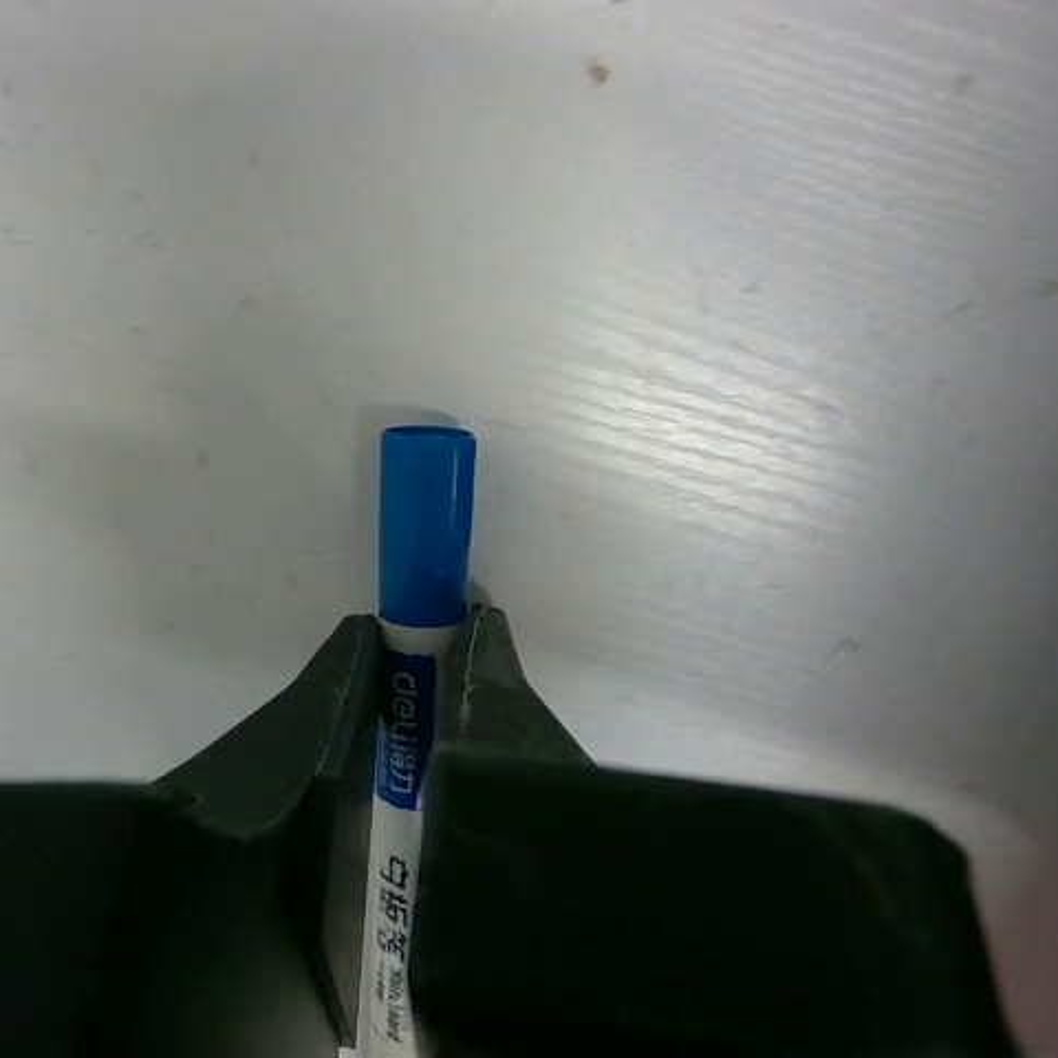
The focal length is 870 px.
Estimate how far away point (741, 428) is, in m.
0.138
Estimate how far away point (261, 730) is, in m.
0.094
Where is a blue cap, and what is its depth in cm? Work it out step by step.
Position in the image: (426, 519)
Endpoints: (427, 426), (427, 627)
Size in the image = 627 - 426 = 201 px
True size ≈ 3.2 cm
Distance from the camera = focal length · true size / size in the image = 870 · 3.2 / 201 = 13.9 cm
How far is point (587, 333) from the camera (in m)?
0.137
